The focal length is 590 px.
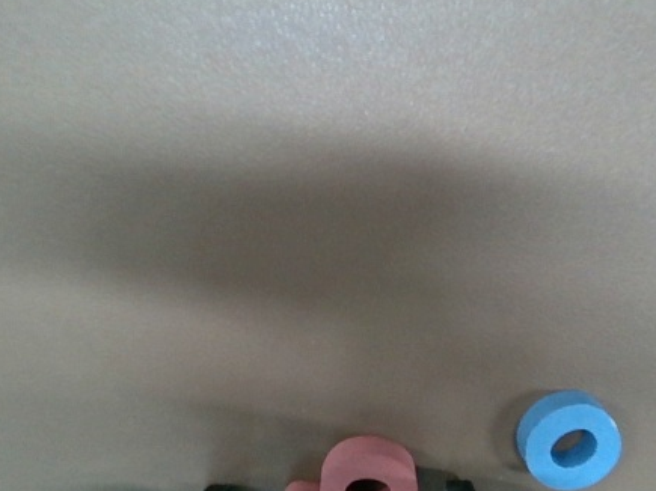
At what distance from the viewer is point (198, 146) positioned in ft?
0.416

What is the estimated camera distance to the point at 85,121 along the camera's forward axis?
12.6 centimetres

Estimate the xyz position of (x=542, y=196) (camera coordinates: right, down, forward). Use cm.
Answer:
(4.8, -1.1, 12.8)

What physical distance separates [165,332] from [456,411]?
0.238 feet

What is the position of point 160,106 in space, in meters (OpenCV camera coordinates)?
(-0.034, -0.028, 0.125)

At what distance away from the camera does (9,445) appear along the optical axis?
145 mm

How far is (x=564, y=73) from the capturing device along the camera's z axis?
0.398 ft

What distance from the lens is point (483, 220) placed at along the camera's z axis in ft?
0.424

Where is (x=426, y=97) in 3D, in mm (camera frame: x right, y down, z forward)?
(21, -31, 123)

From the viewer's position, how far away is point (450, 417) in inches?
5.56

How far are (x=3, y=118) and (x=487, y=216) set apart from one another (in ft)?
0.339

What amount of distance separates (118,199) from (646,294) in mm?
122

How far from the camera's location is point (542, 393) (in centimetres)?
13.9

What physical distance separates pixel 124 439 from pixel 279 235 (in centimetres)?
6.5

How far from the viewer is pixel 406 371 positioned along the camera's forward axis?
0.138 metres

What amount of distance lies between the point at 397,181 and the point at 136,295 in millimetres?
64

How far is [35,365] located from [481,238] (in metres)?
0.107

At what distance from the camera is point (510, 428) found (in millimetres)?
142
